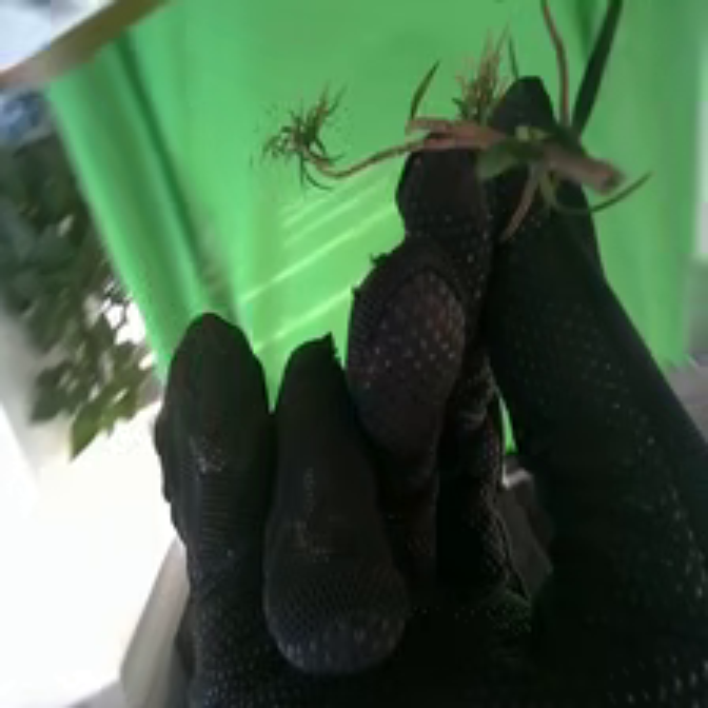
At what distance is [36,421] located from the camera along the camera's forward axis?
8.005 ft

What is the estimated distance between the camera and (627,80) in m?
1.087

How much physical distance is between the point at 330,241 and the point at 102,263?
222.8 cm

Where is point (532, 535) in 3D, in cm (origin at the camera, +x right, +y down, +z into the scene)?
(115.9, 68.5, 235.2)

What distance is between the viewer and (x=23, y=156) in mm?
2329

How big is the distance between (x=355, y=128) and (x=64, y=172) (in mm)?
2346

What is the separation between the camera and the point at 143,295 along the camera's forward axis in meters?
1.281

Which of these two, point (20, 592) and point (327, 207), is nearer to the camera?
point (327, 207)

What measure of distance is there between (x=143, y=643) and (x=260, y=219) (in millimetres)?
2860

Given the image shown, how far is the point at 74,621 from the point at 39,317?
123.1 cm

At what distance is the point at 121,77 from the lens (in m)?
1.165

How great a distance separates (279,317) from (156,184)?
19.31 inches

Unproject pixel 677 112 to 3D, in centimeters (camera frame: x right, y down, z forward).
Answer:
(97.4, -41.0, 107.7)

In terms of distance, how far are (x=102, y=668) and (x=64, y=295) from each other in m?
1.566

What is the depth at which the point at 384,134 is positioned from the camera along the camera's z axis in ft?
3.890

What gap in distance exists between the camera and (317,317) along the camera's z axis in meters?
1.339

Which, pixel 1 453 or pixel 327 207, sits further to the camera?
pixel 1 453

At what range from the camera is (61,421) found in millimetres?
2602

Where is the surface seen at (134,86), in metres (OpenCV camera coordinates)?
(-0.741, -0.495, 1.176)

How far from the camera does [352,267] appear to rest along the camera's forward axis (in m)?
1.295

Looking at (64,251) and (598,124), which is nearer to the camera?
(598,124)
